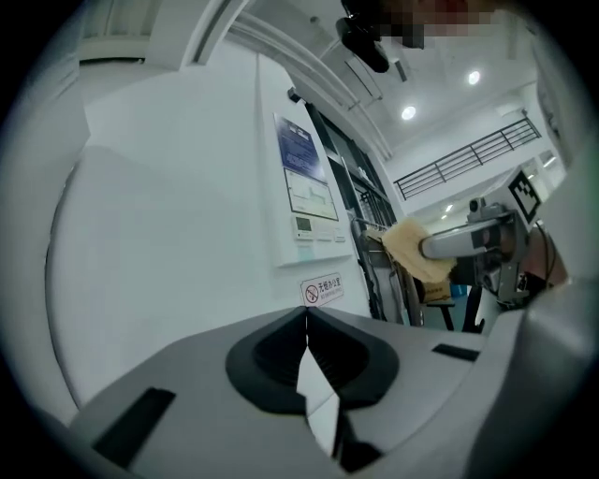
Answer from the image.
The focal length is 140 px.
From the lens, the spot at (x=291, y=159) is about 586 mm away.
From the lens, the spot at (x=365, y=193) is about 2189 mm away.
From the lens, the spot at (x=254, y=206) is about 438 mm away.
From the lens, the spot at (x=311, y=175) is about 645 mm away.
